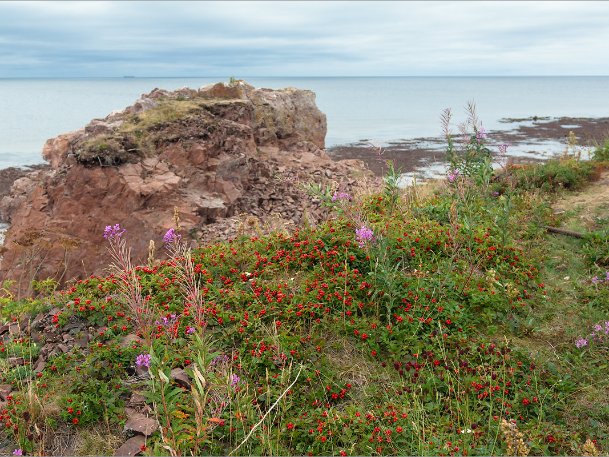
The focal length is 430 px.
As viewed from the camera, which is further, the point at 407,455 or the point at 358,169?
the point at 358,169

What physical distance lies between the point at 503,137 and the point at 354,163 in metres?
17.8

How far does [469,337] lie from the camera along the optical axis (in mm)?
4298

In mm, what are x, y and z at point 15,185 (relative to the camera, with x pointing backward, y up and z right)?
(-11449, 1177, -7897)

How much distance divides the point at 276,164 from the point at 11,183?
1371 centimetres

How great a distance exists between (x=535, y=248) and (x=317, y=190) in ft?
11.6

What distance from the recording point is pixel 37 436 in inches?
127

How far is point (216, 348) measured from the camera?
388 cm

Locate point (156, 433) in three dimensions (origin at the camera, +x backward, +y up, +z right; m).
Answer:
(-3.04, -1.47, -1.06)

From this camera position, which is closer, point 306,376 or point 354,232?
point 306,376

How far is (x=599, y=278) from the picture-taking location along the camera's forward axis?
5.55 m

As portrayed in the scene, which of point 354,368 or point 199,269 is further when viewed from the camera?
point 199,269

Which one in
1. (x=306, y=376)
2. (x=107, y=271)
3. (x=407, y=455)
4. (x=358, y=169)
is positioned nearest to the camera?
(x=407, y=455)

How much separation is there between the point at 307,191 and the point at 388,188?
0.95m

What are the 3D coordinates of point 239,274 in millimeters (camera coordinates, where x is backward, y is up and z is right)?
(-4997, -537, -763)

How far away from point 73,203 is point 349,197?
7.58m

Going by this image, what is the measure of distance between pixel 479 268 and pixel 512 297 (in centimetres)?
56

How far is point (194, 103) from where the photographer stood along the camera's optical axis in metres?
12.3

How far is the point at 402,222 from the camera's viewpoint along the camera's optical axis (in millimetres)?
6143

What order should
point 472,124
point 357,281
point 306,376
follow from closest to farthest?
1. point 306,376
2. point 357,281
3. point 472,124

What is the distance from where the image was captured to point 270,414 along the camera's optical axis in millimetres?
3296

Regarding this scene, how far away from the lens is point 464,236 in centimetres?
543

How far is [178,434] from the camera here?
2.48m
